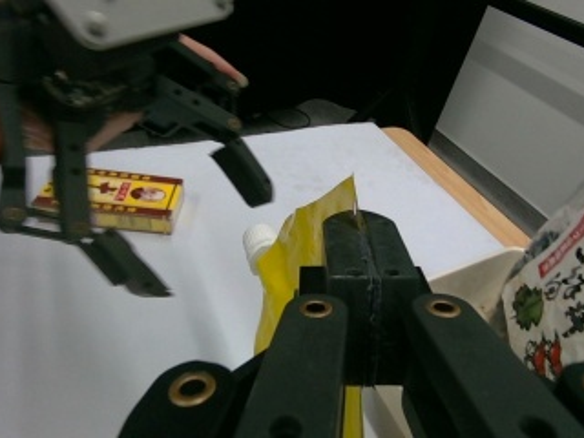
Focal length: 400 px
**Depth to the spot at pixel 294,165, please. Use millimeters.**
497

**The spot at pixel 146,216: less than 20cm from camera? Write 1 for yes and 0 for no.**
0

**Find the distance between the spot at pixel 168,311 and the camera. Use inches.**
12.8

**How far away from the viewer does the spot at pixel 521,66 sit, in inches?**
50.8

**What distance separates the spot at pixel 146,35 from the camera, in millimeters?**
160

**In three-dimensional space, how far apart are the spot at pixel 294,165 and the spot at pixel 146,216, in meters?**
0.195

